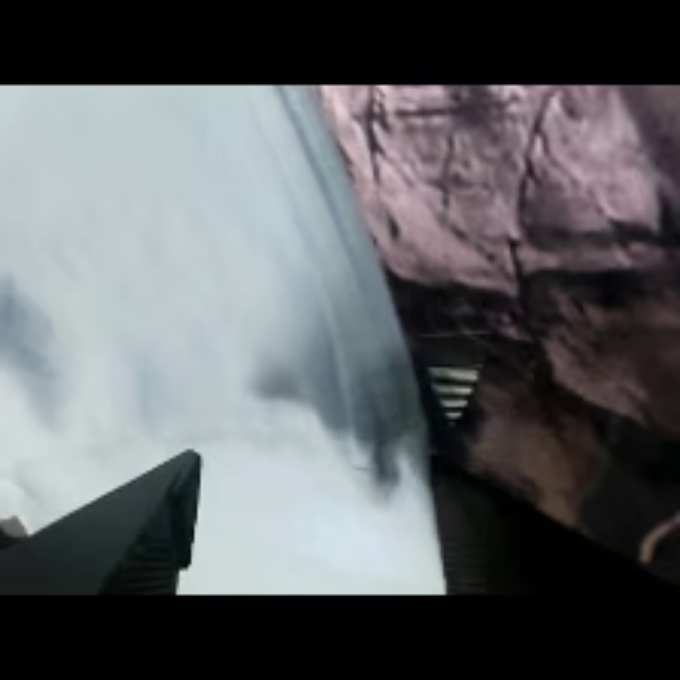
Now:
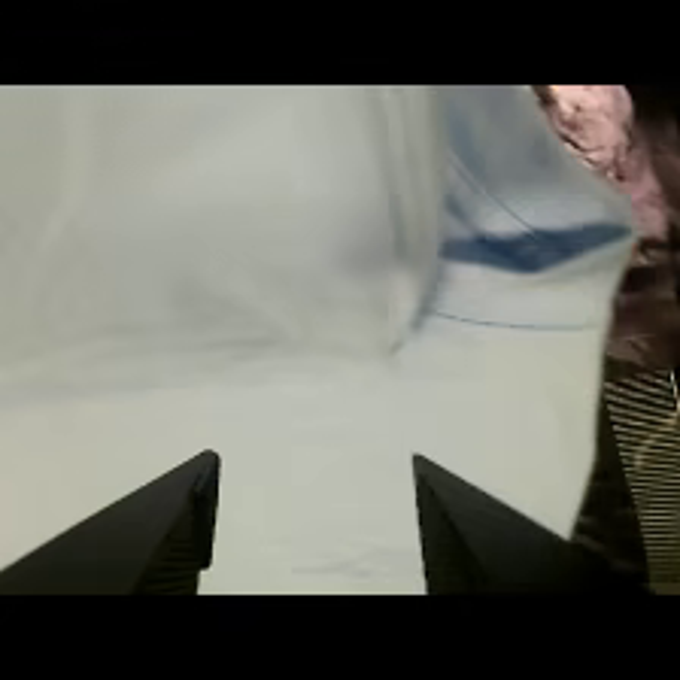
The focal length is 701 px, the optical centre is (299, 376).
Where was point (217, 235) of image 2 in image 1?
[76, 183]
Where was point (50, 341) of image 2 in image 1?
out of view
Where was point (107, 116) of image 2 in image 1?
out of view
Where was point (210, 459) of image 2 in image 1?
on the gripper
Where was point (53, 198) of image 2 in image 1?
out of view
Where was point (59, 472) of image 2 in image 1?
out of view
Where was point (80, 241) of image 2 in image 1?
out of view
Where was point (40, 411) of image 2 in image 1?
out of view
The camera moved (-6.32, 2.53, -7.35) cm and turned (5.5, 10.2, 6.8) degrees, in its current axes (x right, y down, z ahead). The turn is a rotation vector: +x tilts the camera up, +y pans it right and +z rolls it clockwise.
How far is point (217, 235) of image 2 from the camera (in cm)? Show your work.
Match in image 1: (76, 183)
Lens distortion: small
Corrected for the turn = (76, 183) rotated by (-5.5, -10.2, -6.8) degrees = (-84, 278)
Disparity in x = -84 - 217 = -301 px
Pixels from centre = -84 - 299 = -383 px
Depth = (focal length * move right - pixels from centre * move ahead) / disparity = (701 * (-6.32) - (-383) * (-7.35)) / (-301) = (-4430.32 - 2815.05) / (-301) = -7245.37 / (-301) = 24.1 cm
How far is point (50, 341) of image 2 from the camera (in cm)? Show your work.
Match in image 1: out of view, so can't triangulate
Depth by eye: about 29.5 cm
